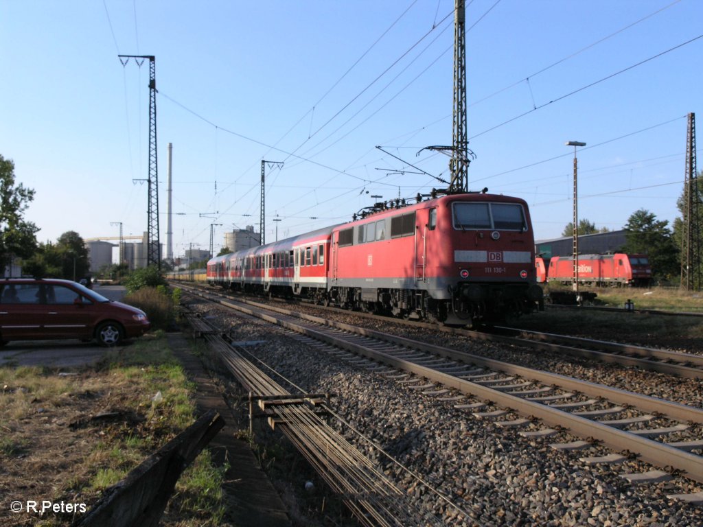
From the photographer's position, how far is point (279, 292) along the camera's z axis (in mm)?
34844

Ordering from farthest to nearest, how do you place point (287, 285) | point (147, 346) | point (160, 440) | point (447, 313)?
point (287, 285) → point (447, 313) → point (147, 346) → point (160, 440)

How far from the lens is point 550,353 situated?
36.5ft

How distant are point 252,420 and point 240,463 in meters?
1.53

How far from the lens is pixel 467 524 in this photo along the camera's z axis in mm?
4129

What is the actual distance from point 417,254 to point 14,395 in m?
10.0

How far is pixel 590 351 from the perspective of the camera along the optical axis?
10.4m

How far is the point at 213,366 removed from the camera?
10.8 m

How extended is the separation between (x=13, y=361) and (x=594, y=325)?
13.9 metres

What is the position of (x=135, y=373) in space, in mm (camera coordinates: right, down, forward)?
(-3215, 1641, 8578)

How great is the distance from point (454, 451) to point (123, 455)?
2.93m

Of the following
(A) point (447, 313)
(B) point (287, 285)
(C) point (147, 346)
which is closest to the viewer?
(C) point (147, 346)

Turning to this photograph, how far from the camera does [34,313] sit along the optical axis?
11.7 m

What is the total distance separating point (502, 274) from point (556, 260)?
3715cm

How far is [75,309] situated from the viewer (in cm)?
1194

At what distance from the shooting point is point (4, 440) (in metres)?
4.94

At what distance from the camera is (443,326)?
1537cm

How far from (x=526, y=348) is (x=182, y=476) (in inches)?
347

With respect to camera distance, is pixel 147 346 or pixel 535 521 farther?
pixel 147 346

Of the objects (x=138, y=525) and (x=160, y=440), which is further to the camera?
(x=160, y=440)

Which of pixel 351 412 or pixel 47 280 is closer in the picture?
pixel 351 412

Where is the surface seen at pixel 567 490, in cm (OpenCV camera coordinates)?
(165, 173, 440)

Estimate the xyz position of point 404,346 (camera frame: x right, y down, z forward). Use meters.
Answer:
(1.12, 1.76, 12.15)
